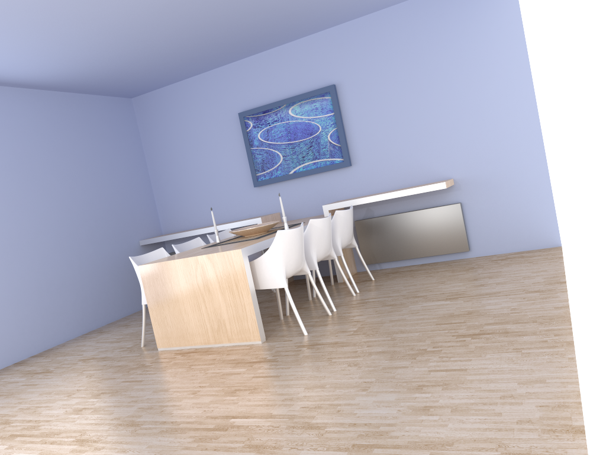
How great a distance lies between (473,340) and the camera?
3.01 meters

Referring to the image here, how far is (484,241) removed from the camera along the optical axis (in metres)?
5.36

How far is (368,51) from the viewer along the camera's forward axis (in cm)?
556

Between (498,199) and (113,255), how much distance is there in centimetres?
439

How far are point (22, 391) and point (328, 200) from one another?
3.52 meters

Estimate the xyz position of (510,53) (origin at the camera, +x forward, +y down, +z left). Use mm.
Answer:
(4996, -1654, -1975)

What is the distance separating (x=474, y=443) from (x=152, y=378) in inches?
92.0

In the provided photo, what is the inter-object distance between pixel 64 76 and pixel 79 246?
1.83 m

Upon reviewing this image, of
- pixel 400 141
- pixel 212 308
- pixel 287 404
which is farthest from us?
pixel 400 141

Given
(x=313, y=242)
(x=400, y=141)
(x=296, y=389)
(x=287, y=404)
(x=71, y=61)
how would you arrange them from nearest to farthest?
1. (x=287, y=404)
2. (x=296, y=389)
3. (x=313, y=242)
4. (x=71, y=61)
5. (x=400, y=141)

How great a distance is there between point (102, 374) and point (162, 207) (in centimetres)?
338

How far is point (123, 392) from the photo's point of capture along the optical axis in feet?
11.2

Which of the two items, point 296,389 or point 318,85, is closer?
point 296,389

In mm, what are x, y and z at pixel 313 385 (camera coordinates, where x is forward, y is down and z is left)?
(2836, 856, -56)

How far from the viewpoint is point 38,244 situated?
5.41 meters

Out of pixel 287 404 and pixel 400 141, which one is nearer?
pixel 287 404

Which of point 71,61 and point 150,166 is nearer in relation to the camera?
point 71,61

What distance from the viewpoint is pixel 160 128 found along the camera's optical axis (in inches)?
270

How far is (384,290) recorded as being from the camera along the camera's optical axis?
4.79 metres

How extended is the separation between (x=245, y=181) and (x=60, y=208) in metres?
2.10

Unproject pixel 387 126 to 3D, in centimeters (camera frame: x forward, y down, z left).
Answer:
(559, -108, -90)

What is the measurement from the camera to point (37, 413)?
3.36m

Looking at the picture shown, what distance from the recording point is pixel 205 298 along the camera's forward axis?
4028 mm
